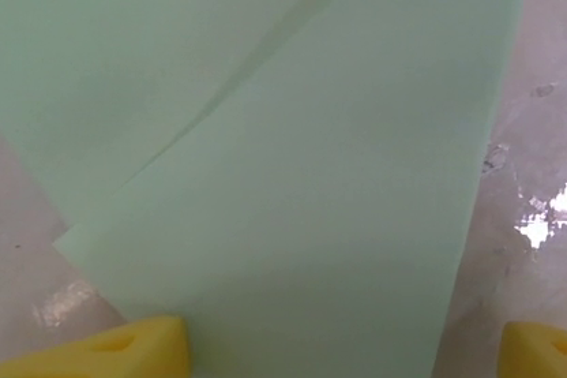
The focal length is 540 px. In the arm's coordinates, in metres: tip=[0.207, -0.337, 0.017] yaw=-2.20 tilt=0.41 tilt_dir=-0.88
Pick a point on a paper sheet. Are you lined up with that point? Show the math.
Paper sheet: at (299, 225)
Spot straight below the gripper: (341, 333)
Gap right in the image ~ -0.008 m
Gap up in the image ~ 0.021 m
Image right, in the arm's axes = (cos(yaw), sin(yaw)) = (cos(-2.20), sin(-2.20)) = (-0.589, -0.808)
Image up, in the arm's axes = (-sin(yaw), cos(yaw)) = (0.808, -0.589)
Move = gap right * image right + gap up * image up = -0.008 * (-0.589, -0.808) + 0.021 * (0.808, -0.589) = (0.022, -0.006) m
Goal = tip + move = (0.207, -0.337) + (0.022, -0.006) = (0.229, -0.343) m
Length of the move = sqrt(0.022**2 + (-0.006)**2) = 0.023 m
Lined up (within 0.02 m)? 0.023 >= 0.02, so no
